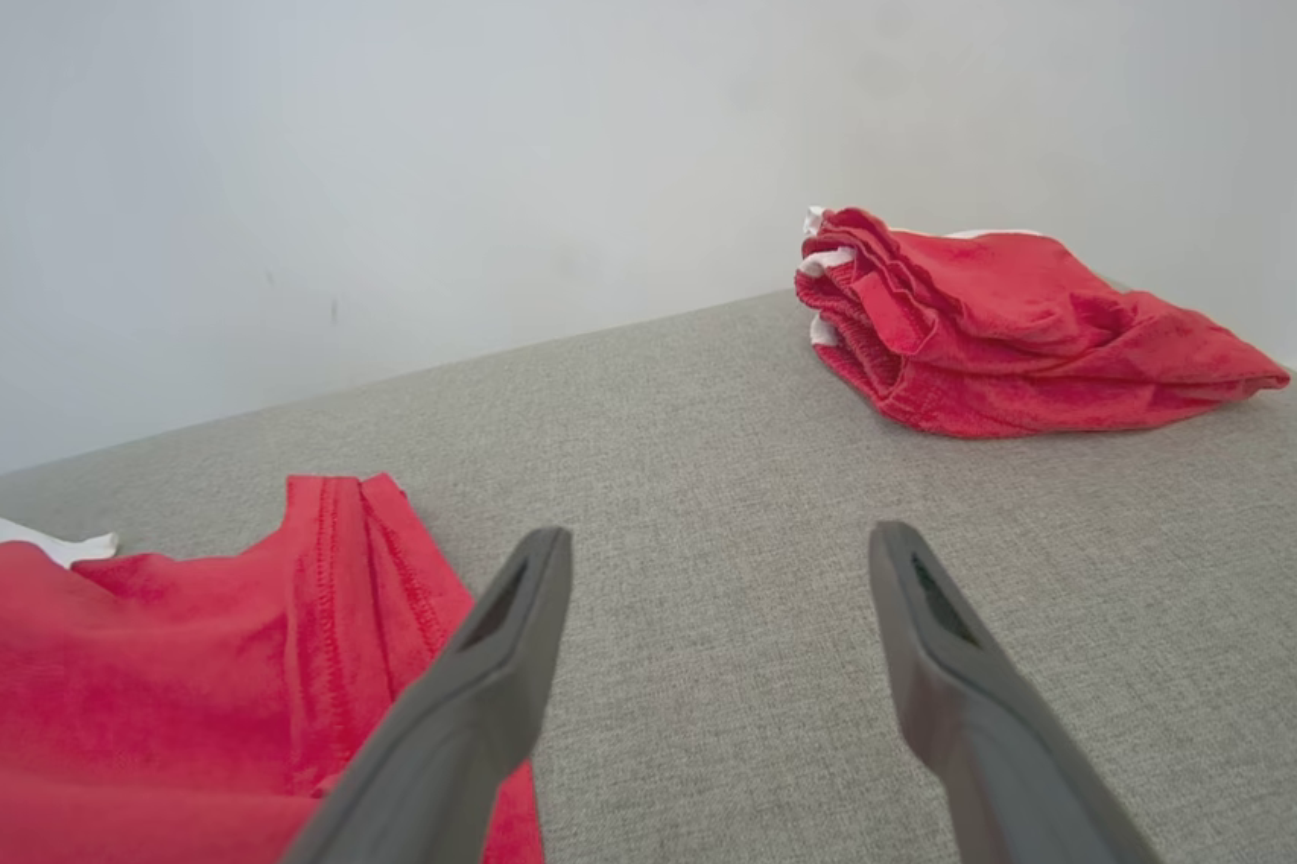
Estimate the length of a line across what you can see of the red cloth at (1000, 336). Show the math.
Actual span ≈ 18.7 cm
Opposite edges: (814, 309), (1286, 378)
Apparent span = √((1286 - 814)² + (378 - 309)²) = 477 px
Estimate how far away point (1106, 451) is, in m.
0.27
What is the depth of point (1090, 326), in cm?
27.4
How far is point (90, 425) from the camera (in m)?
0.57
